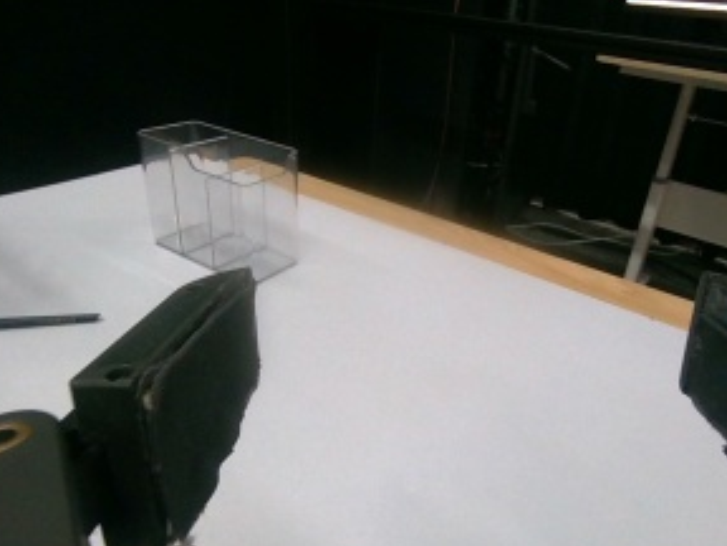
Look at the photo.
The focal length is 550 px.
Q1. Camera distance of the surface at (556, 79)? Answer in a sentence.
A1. From the look of it, the surface at (556, 79) is 2062 mm from the camera.

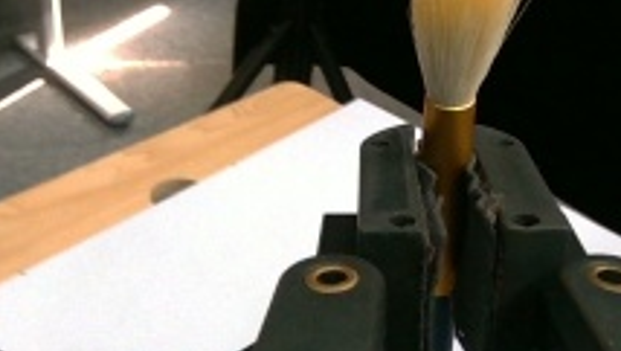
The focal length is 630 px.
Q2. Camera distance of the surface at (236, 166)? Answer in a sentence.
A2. From the look of it, the surface at (236, 166) is 584 mm from the camera.

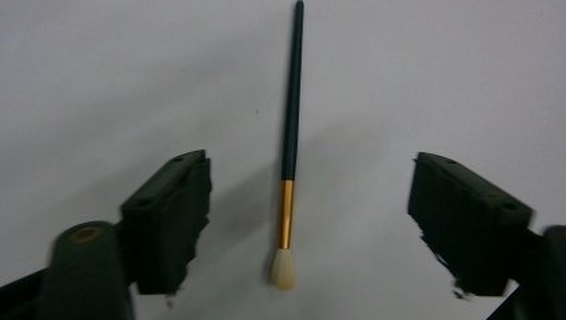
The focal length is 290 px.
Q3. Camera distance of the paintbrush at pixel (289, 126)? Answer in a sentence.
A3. From the look of it, the paintbrush at pixel (289, 126) is 162 mm from the camera.

